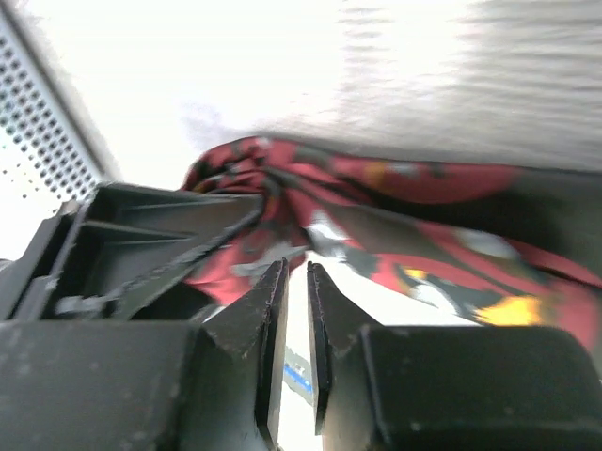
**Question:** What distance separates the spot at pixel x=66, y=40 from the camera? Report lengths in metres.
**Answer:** 0.294

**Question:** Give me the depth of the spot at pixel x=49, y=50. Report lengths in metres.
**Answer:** 0.339

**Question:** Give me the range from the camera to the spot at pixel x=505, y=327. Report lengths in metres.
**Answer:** 0.035

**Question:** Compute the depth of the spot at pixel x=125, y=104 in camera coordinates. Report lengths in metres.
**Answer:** 0.284

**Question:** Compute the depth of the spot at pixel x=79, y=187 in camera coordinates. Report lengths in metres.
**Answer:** 0.439

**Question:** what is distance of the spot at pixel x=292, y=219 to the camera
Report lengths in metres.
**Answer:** 0.180

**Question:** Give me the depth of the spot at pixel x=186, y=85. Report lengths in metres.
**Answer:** 0.204

